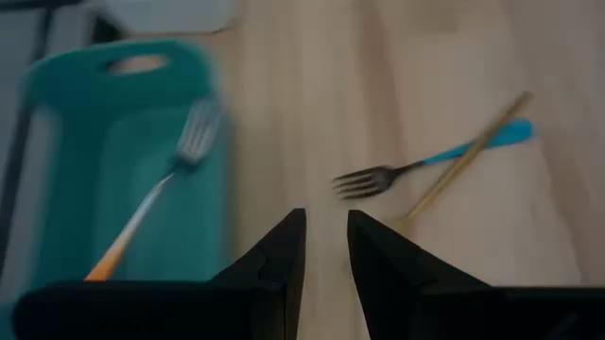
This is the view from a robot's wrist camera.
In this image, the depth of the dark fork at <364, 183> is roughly 9.9 inches.
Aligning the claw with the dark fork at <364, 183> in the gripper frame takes 1.5 inches to the right and 1.5 inches down.
